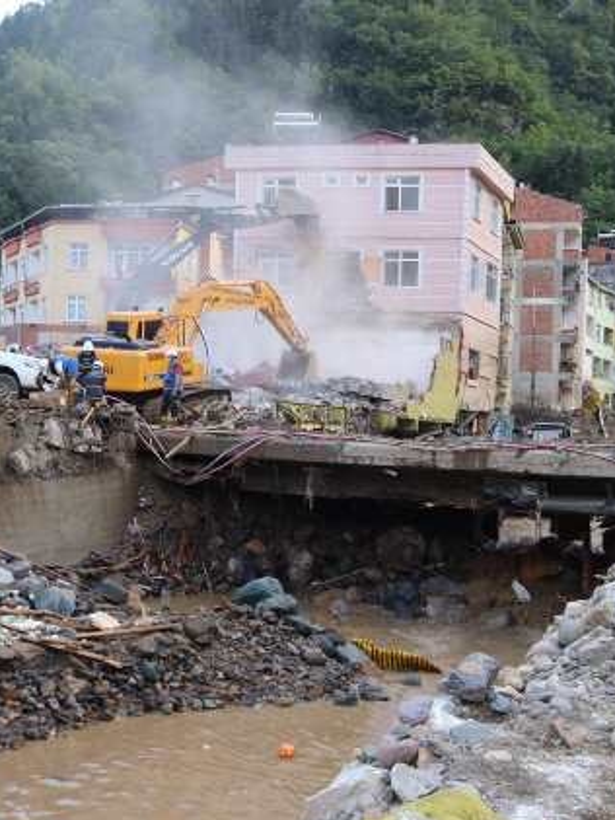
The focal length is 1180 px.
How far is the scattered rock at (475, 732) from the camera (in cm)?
557.4
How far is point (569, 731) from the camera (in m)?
5.609
